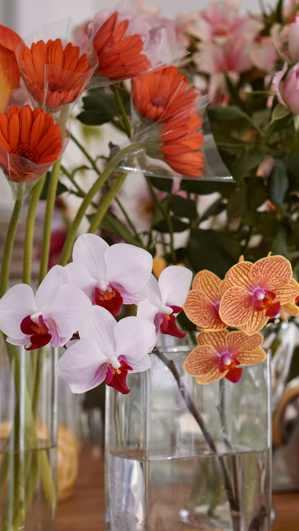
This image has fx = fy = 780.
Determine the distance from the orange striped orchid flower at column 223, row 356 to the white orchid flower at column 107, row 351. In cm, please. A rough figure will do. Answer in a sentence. Taking depth into account, the orange striped orchid flower at column 223, row 356 and the white orchid flower at column 107, row 351 are 14 centimetres apart.
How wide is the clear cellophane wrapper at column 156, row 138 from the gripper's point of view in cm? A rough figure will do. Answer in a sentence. The real-world width of the clear cellophane wrapper at column 156, row 138 is close to 9 centimetres.
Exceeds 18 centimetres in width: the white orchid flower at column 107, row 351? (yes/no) no
